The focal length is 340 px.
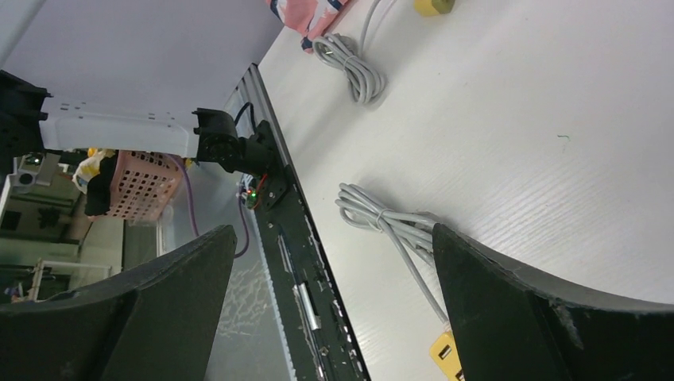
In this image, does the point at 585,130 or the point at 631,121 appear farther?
the point at 585,130

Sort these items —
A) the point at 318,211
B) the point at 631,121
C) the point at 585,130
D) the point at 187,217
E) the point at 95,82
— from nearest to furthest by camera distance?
the point at 631,121, the point at 585,130, the point at 318,211, the point at 95,82, the point at 187,217

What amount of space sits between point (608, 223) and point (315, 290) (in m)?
0.34

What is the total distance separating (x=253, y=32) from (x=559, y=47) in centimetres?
64.8

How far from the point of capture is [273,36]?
80.6 cm

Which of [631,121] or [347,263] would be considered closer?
[631,121]

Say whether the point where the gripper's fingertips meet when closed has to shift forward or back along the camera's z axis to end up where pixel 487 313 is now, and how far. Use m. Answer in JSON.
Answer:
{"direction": "back", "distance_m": 0.054}

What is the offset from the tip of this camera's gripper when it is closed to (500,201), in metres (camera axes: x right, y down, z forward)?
(0.161, -0.008, 0.181)

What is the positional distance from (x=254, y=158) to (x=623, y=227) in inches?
19.90

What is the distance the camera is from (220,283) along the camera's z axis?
0.13 m

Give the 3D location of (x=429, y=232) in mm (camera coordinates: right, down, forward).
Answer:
(94, 40, 340)

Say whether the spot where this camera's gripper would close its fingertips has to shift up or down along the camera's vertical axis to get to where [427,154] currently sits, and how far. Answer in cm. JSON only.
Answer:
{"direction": "up", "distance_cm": 6.1}

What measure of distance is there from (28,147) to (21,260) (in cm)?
533.3

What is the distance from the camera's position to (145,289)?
8.1cm

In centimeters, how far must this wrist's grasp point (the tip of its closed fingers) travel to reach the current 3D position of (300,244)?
39.1

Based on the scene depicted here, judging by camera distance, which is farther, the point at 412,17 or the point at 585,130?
the point at 412,17

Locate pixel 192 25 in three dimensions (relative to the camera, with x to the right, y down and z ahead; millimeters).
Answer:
(-304, -354, 727)

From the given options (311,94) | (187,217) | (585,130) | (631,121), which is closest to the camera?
(631,121)

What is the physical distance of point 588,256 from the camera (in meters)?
0.27

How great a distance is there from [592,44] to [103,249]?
5362 mm

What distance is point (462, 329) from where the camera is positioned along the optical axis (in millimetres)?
114

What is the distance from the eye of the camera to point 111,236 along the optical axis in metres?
4.49

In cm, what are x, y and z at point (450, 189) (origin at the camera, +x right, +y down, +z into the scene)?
(12.5, -0.3, 37.2)

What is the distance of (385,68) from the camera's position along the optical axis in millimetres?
490

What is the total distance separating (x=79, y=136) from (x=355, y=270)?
412mm

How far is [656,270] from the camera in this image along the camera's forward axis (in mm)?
241

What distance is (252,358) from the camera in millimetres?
550
